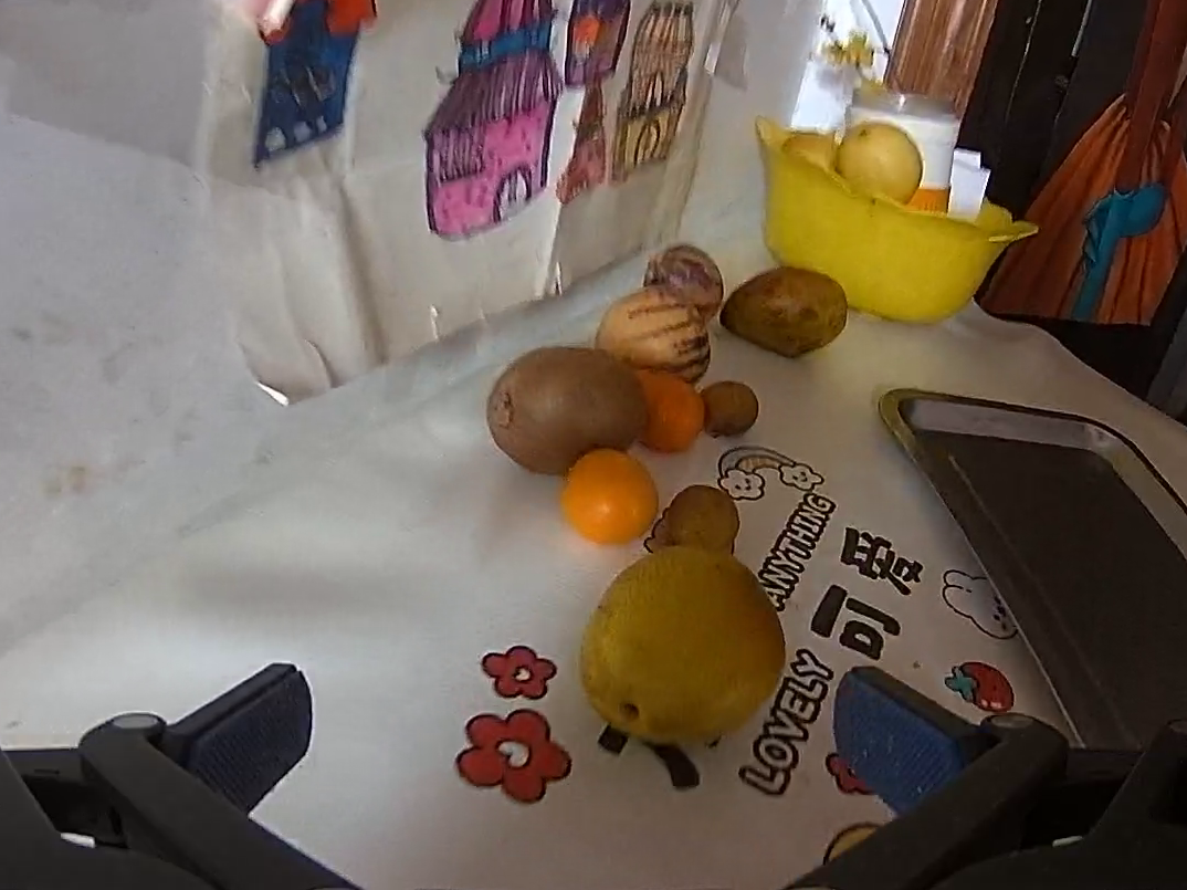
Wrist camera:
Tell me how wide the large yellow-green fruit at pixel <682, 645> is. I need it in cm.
Approximately 5.7 cm
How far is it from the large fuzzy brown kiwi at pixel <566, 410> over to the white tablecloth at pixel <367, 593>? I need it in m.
Approximately 0.097 m
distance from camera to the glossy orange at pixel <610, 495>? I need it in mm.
Approximately 288 mm
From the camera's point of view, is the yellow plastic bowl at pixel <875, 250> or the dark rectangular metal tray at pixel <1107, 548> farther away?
The yellow plastic bowl
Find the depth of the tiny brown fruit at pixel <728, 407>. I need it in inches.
Approximately 14.7 in
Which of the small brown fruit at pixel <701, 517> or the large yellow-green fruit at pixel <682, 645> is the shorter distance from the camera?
The large yellow-green fruit
